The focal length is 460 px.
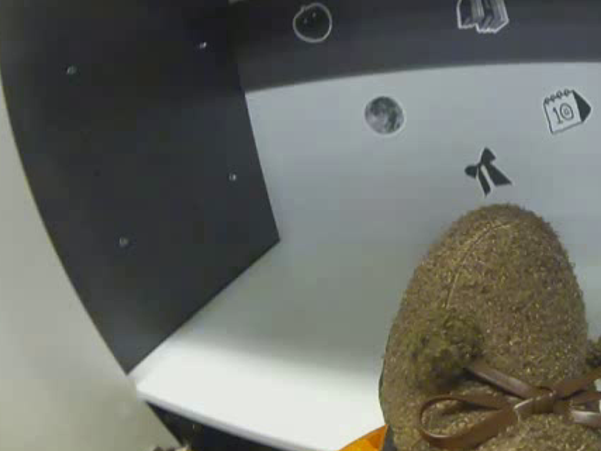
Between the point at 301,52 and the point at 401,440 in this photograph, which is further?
the point at 301,52

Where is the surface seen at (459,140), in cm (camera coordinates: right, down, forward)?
(14.5, -9.2, 39.1)

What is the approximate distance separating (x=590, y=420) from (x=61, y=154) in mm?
348

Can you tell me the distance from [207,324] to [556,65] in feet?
1.318

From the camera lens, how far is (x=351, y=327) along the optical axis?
1.117 feet

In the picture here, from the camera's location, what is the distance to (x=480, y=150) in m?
0.384

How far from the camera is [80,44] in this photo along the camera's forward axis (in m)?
0.298

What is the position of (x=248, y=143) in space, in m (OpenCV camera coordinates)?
(-0.061, -0.104, 0.498)

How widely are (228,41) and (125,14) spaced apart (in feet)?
0.474

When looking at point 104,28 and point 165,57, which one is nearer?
point 104,28

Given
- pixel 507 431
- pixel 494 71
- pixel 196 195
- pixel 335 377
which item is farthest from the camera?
pixel 196 195

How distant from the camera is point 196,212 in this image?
42.9cm

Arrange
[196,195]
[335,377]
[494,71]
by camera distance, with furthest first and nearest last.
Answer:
[196,195] > [494,71] > [335,377]

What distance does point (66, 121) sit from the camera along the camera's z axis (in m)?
0.297

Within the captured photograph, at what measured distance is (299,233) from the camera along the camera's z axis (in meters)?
0.538

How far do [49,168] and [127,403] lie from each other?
21.2 cm

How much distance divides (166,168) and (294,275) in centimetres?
17.3

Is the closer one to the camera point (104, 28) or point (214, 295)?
point (104, 28)

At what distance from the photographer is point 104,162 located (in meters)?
0.334

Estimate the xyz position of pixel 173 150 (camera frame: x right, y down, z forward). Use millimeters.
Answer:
(-120, -78, 402)

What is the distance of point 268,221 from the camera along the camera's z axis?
527 millimetres

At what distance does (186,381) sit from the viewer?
0.320 metres

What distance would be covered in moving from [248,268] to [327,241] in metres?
0.097
